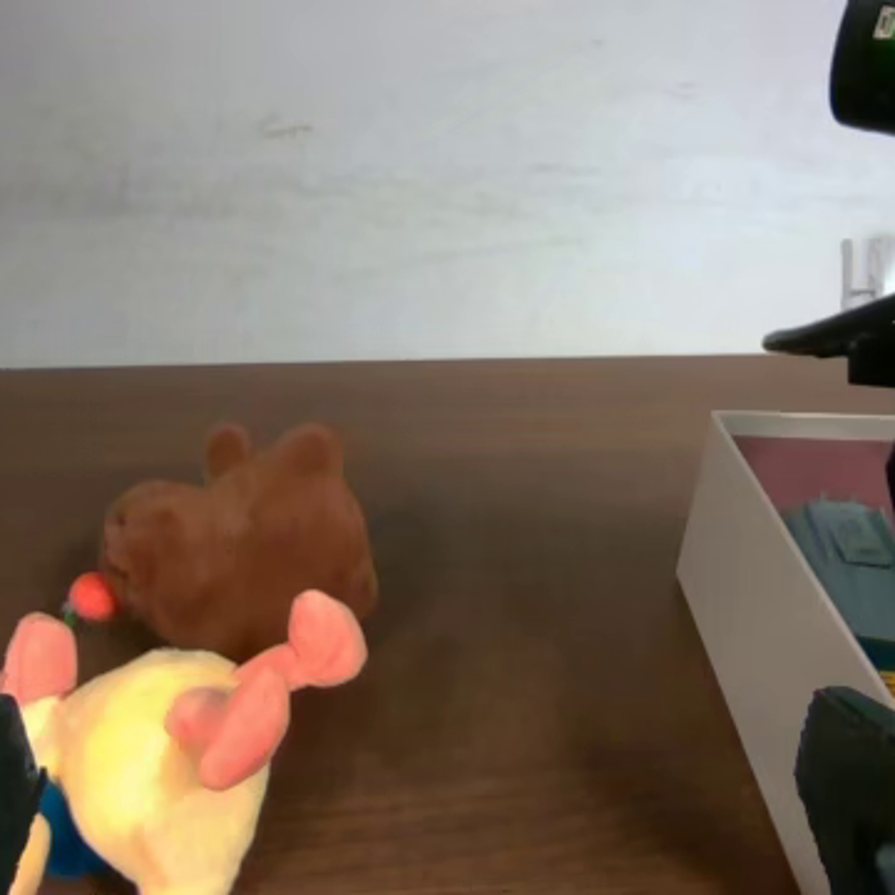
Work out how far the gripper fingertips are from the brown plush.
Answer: 9.5 inches
